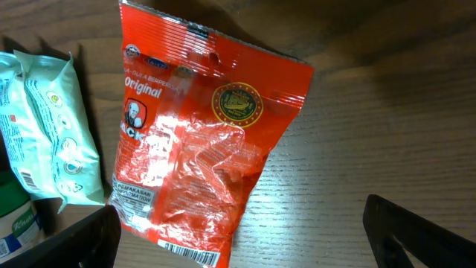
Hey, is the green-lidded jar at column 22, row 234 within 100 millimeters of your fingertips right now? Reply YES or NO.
NO

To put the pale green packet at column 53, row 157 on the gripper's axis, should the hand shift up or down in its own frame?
down

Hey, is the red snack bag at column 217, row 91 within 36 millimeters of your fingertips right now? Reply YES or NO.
NO

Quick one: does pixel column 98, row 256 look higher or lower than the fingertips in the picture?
lower

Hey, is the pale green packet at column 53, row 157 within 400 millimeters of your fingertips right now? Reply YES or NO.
YES

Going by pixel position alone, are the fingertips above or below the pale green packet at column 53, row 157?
below

